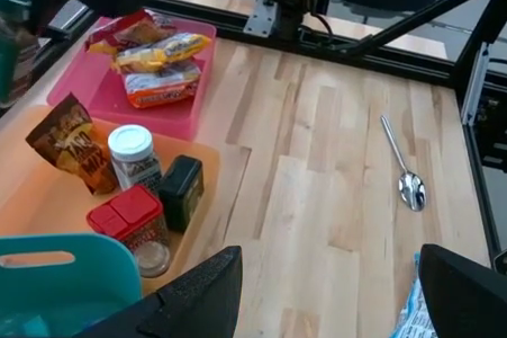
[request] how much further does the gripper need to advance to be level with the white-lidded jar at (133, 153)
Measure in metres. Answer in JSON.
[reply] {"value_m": 0.279}
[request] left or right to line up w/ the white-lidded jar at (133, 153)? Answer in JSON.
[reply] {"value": "left"}
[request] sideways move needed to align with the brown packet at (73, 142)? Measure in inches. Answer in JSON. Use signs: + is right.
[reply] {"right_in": -10.7}
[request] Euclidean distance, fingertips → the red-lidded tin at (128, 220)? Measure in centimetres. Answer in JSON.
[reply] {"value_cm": 31.4}
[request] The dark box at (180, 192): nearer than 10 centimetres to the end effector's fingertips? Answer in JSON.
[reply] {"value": false}
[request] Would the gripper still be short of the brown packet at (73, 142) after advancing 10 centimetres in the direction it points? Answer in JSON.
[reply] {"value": true}
